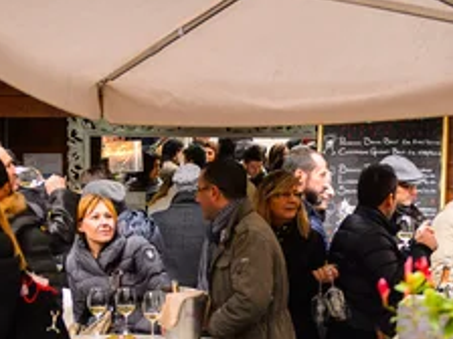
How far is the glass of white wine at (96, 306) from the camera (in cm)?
762.7
